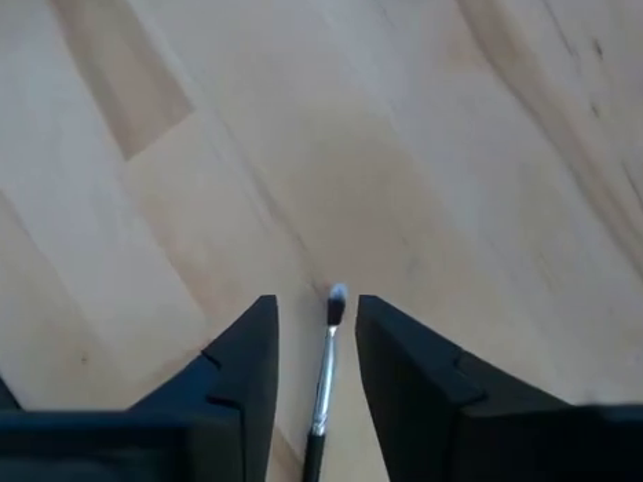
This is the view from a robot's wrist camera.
### Is the direct distance between the brush seen at [338, 295] and the gripper's fingertips over 2 cm?
Yes.

### Does the silver ferrule seen at [329, 358] fall inside a 2 cm radius around the gripper's fingertips?
No.

